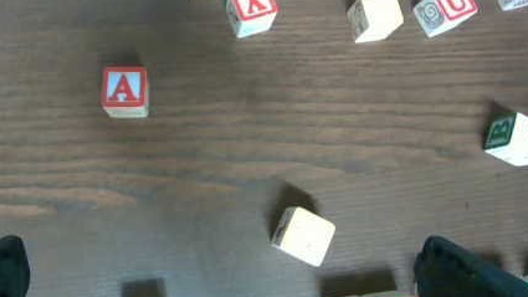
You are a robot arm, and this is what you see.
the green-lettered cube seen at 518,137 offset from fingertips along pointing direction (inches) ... 7.7
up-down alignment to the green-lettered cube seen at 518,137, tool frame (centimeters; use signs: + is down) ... 7.5
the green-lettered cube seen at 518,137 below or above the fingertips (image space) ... above
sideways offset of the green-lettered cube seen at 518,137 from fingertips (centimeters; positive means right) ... 22.8
